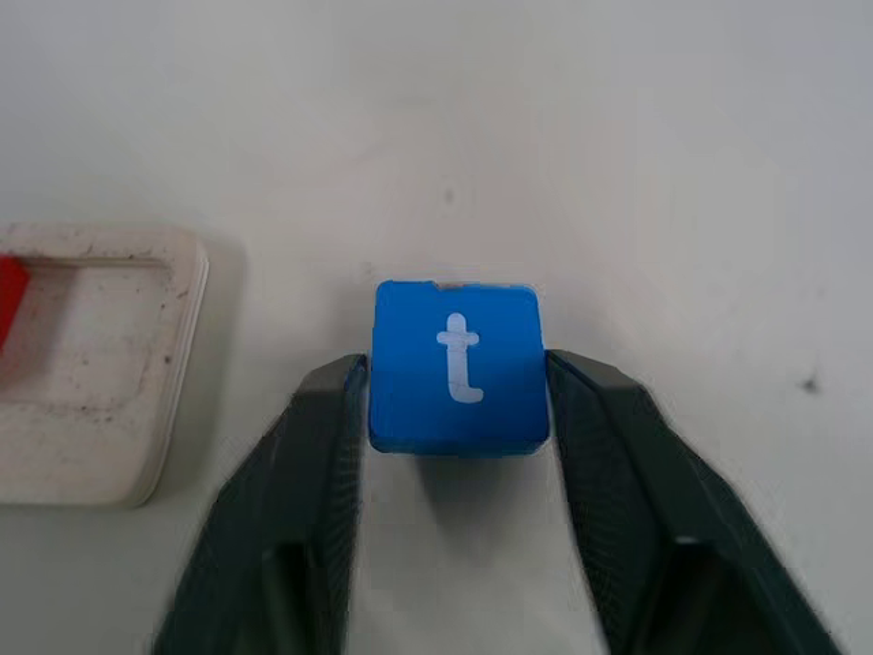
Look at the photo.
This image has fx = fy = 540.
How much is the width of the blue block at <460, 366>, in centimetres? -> Roughly 3.2 cm.
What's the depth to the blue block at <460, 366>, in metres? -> Roughly 0.099 m.
